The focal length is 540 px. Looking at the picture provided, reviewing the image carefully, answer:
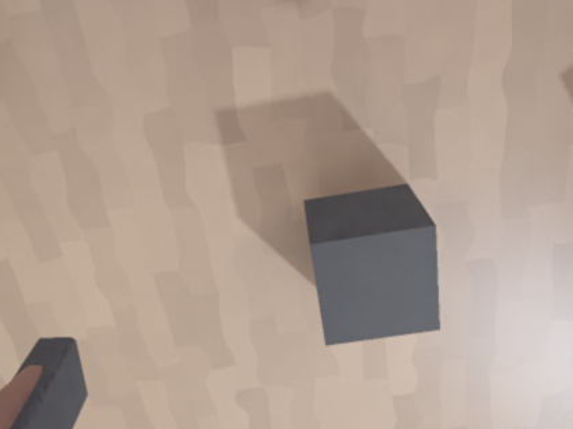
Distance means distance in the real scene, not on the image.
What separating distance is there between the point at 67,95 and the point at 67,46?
1.2 centimetres

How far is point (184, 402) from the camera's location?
177 mm

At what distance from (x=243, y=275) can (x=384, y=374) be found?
0.06 meters

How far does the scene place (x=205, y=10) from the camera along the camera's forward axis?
5.18 inches

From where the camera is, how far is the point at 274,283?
0.525ft

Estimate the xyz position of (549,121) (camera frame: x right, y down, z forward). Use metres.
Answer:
(0.068, -0.024, 0.144)

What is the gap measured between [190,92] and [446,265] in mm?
87

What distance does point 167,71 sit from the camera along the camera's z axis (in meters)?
0.14

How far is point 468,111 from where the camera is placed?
0.14 m

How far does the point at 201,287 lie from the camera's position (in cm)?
16.0

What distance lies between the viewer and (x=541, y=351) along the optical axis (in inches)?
6.74

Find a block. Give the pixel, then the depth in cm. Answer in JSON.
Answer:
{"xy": [374, 264], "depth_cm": 12.6}

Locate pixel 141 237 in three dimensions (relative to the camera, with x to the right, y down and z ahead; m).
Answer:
(-0.041, 0.007, 0.153)

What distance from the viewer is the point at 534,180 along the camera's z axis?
0.15m
